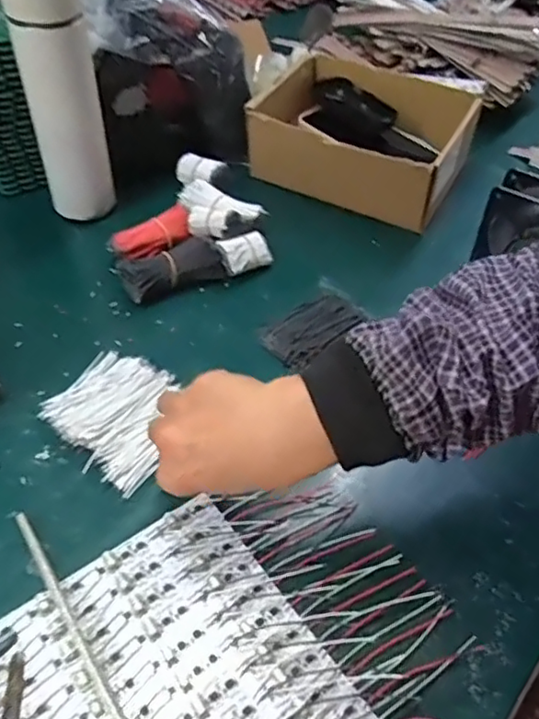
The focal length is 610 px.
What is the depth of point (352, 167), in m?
0.659
